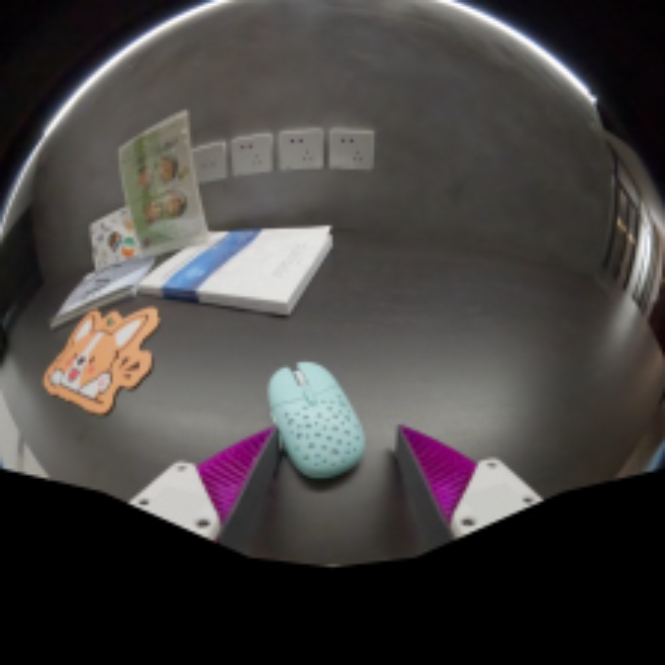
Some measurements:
Considering only the image's vertical axis, the way the small teal mouse lies from the booklet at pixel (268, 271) is down.
toward the small teal mouse, the camera-relative depth direction for the booklet: closer
